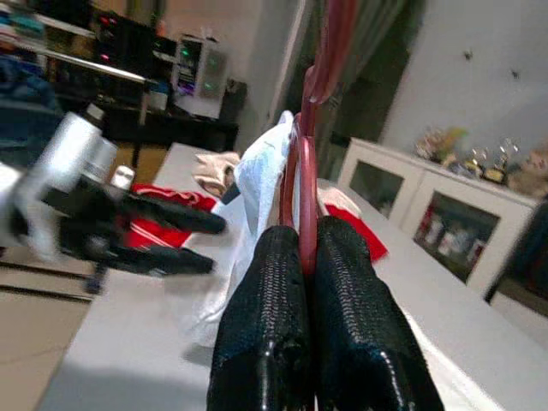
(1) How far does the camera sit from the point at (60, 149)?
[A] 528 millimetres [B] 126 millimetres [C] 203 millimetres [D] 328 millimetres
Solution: [C]
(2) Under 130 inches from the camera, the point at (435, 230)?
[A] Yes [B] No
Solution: [A]
